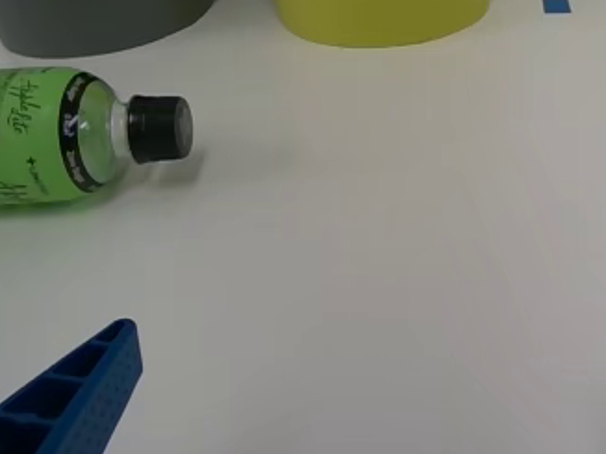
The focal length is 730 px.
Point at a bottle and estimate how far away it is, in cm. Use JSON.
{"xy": [17, 134], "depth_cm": 31.1}
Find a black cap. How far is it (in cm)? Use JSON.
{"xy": [151, 126], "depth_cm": 32.9}
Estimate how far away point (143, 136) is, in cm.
32.8
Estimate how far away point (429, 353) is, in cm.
26.0
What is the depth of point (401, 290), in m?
0.287
